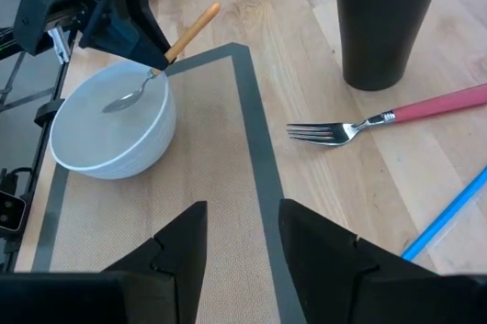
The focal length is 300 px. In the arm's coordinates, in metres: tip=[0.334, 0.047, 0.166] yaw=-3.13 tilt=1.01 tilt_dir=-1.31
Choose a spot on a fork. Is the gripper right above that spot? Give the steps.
Fork: pixel (396, 117)
Spot straight below the gripper: (303, 293)
Offset right in the image ≈ 0.112 m
Offset up in the image ≈ 0.144 m
Image right, in the arm's axes = (cos(yaw), sin(yaw)) = (cos(-3.13), sin(-3.13)) = (-1.000, -0.012)
Image up, in the arm's axes = (-sin(yaw), cos(yaw)) = (0.012, -1.000)
Move = offset right × image right + offset up × image up = 0.112 × (-1.000, -0.012) + 0.144 × (0.012, -1.000) = (-0.110, -0.145) m
Goal = tip + move = (0.334, 0.047) + (-0.110, -0.145) = (0.224, -0.098) m
Distance to move = √((-0.110)² + (-0.145)²) = 0.182 m
Lined up (within 0.02 m)? 0.182 ≥ 0.02, so no
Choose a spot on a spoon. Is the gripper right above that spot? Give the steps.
Spoon: pixel (186, 37)
Spot straight below the gripper: (303, 293)
Offset right in the image ≈ -0.054 m
Offset up in the image ≈ 0.199 m
Image right, in the arm's axes = (cos(yaw), sin(yaw)) = (cos(-3.13), sin(-3.13)) = (-1.000, -0.012)
Image up, in the arm's axes = (-sin(yaw), cos(yaw)) = (0.012, -1.000)
Move = offset right × image right + offset up × image up = -0.054 × (-1.000, -0.012) + 0.199 × (0.012, -1.000) = (0.056, -0.198) m
Goal = tip + move = (0.334, 0.047) + (0.056, -0.198) = (0.390, -0.151) m
Distance to move = √(0.056² + (-0.198)²) = 0.206 m
Lined up (within 0.02 m)? 0.206 ≥ 0.02, so no
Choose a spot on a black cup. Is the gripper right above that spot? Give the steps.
Black cup: pixel (382, 35)
Spot straight below the gripper: (303, 293)
Offset right in the image ≈ 0.106 m
Offset up in the image ≈ 0.181 m
Image right, in the arm's axes = (cos(yaw), sin(yaw)) = (cos(-3.13), sin(-3.13)) = (-1.000, -0.012)
Image up, in the arm's axes = (-sin(yaw), cos(yaw)) = (0.012, -1.000)
Move = offset right × image right + offset up × image up = 0.106 × (-1.000, -0.012) + 0.181 × (0.012, -1.000) = (-0.104, -0.182) m
Goal = tip + move = (0.334, 0.047) + (-0.104, -0.182) = (0.230, -0.135) m
Distance to move = √((-0.104)² + (-0.182)²) = 0.210 m
Lined up (within 0.02 m)? 0.210 ≥ 0.02, so no
